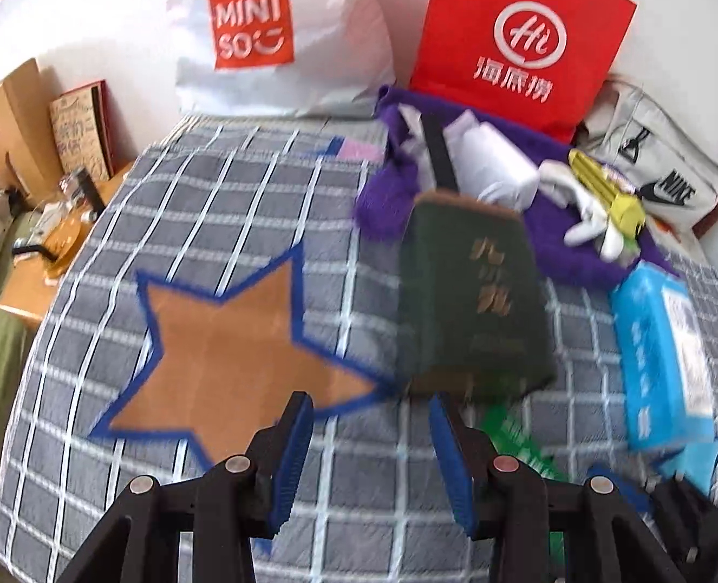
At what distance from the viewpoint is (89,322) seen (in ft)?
0.60

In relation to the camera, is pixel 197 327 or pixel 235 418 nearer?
pixel 235 418

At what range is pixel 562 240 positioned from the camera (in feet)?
0.92

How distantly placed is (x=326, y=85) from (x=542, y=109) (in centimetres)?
26.1

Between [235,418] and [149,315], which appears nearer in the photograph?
[235,418]

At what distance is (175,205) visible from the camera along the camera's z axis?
9.86 inches

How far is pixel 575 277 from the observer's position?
0.24m

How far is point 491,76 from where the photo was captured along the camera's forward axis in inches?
12.10

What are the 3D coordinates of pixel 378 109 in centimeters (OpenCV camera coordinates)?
(1.9, -19.7, 32.0)

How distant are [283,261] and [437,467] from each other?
170 millimetres

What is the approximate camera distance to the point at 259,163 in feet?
0.94

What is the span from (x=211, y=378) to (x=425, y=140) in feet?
0.90

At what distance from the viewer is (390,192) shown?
229 mm

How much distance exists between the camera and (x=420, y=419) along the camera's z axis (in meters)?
0.19

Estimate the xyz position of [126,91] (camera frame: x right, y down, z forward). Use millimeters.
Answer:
(-438, -386, 428)

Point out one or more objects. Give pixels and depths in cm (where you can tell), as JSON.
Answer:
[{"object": "grey checked cover", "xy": [247, 195], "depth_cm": 26.5}, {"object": "purple towel", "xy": [566, 244]}, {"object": "grey Nike bag", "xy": [664, 168]}, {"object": "blue tissue pack", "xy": [664, 352]}, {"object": "red paper bag", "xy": [517, 38]}, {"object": "dark green box", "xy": [474, 293], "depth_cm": 16.3}]

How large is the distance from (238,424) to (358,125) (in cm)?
32.0

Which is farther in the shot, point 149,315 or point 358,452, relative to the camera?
point 149,315
